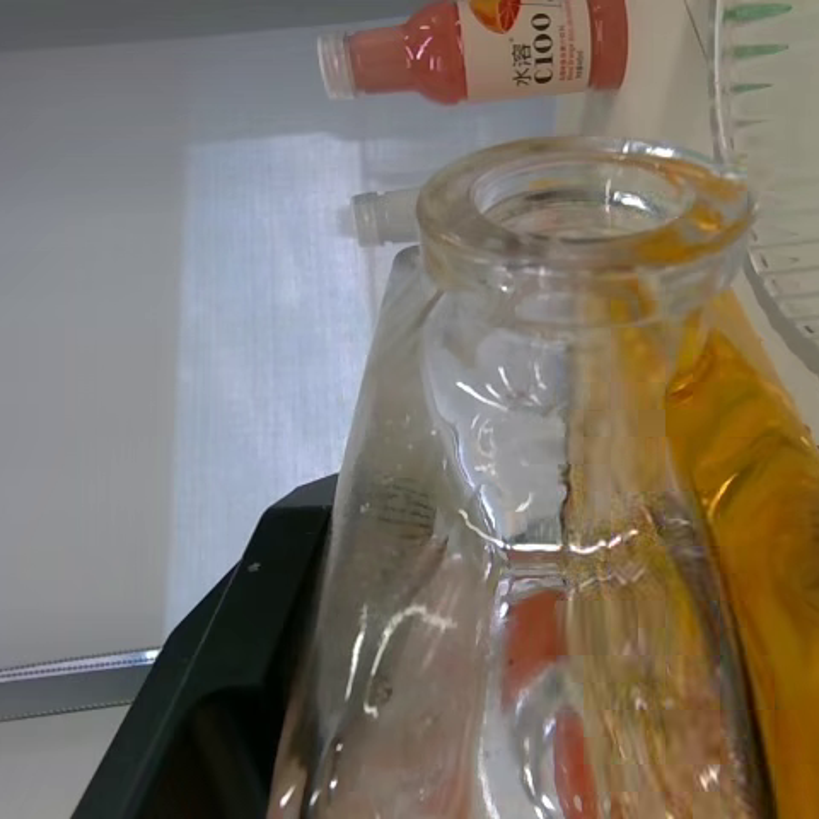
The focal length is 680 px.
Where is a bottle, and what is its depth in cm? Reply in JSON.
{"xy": [473, 50], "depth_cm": 42.7}
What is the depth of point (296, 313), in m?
0.70
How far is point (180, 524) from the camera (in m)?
0.59
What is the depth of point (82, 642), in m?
0.55
